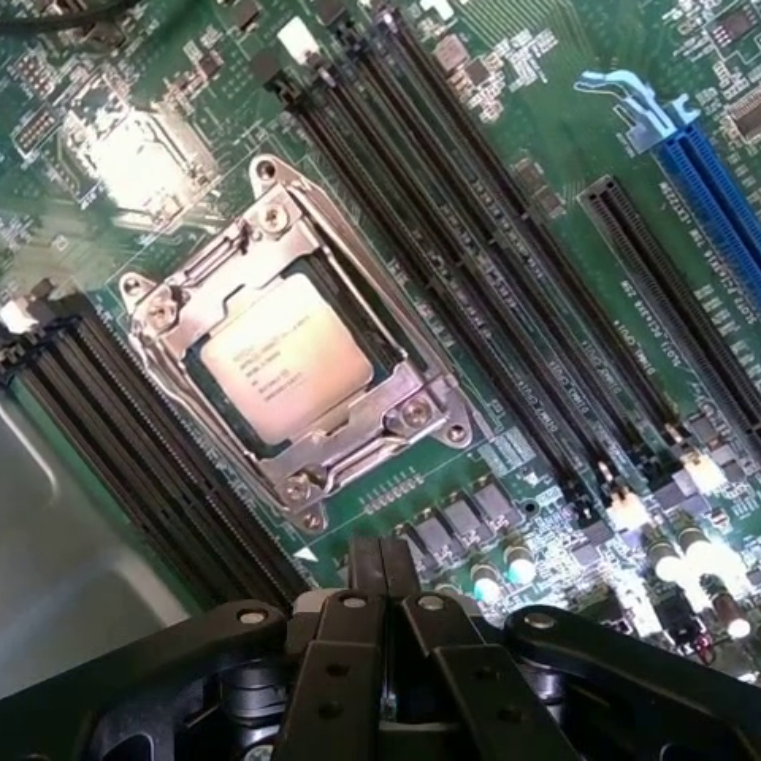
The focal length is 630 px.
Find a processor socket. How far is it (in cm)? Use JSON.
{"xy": [284, 340], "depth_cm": 18.4}
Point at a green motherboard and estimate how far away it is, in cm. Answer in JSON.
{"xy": [121, 135], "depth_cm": 18.6}
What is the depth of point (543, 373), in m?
0.17
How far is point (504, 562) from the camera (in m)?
0.20
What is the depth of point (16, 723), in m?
0.07
